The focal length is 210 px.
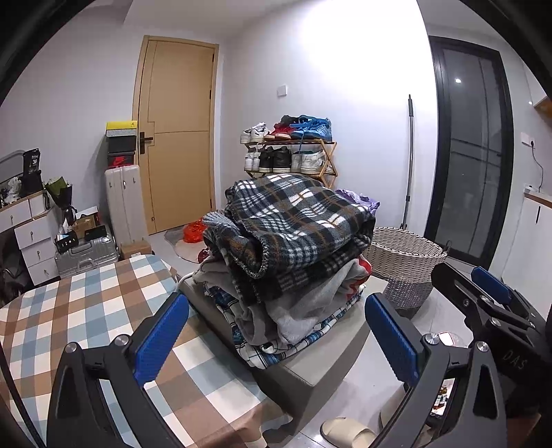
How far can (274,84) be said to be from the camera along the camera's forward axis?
1.54 m

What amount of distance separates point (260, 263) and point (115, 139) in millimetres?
1569

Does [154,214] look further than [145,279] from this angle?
Yes

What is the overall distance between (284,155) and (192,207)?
1.47 m

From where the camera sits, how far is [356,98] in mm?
1106

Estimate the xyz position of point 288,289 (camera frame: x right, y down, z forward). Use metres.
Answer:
(0.014, 0.058, 0.231)

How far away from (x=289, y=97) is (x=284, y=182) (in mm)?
1554

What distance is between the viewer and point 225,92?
2002 millimetres

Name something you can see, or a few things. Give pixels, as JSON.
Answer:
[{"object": "black bag", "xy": [32, 169]}]

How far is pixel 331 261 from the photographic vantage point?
0.841ft

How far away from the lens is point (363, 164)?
1211 mm

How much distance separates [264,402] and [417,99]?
1445 mm

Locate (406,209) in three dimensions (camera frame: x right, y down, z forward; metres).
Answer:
(0.748, -0.157, 1.063)

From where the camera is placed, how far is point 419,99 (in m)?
0.83

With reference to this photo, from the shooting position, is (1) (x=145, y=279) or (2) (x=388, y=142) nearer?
(1) (x=145, y=279)

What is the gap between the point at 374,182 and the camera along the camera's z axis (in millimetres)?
1185

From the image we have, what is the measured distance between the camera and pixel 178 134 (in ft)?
5.87

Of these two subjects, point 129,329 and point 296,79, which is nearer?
point 129,329
